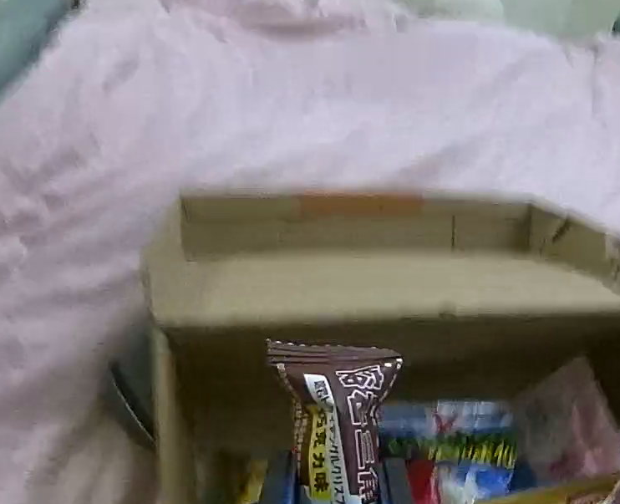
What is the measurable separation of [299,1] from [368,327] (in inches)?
33.92

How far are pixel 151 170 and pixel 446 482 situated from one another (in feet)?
1.26

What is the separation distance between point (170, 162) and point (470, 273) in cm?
31.6

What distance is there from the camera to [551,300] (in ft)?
0.78

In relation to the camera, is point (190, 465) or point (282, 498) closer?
point (282, 498)

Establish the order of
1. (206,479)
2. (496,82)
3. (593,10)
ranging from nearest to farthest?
1. (206,479)
2. (496,82)
3. (593,10)

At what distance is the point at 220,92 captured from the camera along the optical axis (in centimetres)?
66.3

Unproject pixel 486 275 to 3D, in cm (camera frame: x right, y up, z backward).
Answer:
(10.7, -1.2, -30.0)

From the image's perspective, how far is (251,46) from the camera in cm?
80.4

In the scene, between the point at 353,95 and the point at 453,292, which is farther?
the point at 353,95

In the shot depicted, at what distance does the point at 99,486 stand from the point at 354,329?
0.19m

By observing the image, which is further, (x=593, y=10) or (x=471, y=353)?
(x=593, y=10)

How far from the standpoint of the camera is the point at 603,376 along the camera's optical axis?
298mm

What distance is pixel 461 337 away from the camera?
243 millimetres

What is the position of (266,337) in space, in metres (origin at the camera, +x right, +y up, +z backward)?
(-0.019, -0.036, -0.216)

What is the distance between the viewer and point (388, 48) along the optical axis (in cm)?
88.8

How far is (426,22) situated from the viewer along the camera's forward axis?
3.178 ft

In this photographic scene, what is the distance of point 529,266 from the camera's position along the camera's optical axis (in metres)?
0.34

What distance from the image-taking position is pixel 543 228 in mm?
390

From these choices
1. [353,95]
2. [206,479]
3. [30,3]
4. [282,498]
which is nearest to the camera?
[282,498]

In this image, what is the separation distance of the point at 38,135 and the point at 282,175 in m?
0.25

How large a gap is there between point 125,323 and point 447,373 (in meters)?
0.23

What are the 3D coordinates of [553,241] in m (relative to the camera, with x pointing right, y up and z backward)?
(0.191, 0.013, -0.376)
